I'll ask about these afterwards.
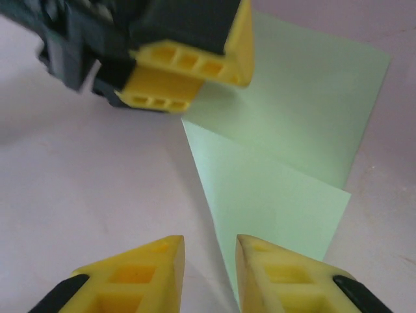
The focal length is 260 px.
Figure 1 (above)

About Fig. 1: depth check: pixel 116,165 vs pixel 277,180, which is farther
Pixel 116,165
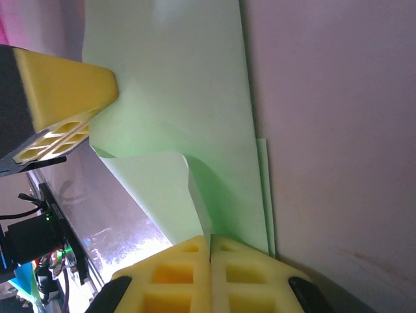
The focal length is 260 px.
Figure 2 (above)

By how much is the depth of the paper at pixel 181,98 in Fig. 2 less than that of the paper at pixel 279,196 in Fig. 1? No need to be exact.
5 cm
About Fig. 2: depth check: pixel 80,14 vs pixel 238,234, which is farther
Pixel 80,14
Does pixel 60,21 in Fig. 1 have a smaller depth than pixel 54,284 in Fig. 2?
Yes
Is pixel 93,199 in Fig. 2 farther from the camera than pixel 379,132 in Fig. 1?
Yes
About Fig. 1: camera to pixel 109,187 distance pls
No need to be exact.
Roughly 18 cm
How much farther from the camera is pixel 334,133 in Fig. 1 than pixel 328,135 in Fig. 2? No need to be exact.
9 cm
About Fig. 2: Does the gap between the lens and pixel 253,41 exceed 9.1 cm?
No
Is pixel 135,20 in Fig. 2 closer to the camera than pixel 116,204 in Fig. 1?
Yes
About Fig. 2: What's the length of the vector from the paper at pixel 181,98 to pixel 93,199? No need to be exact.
Roughly 17 cm
